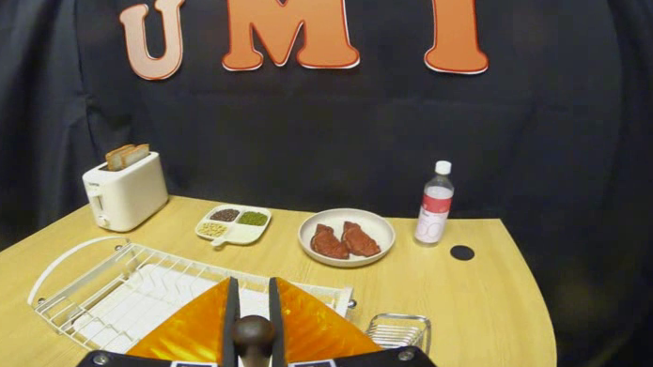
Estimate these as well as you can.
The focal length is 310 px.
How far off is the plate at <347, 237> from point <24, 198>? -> About 41.3 inches.
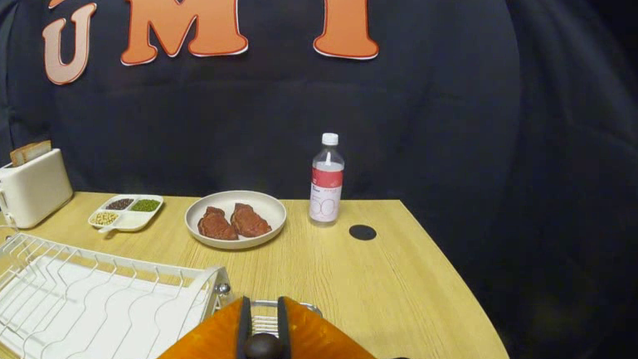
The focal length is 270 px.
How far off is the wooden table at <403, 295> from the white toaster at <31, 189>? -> About 29.0 inches.
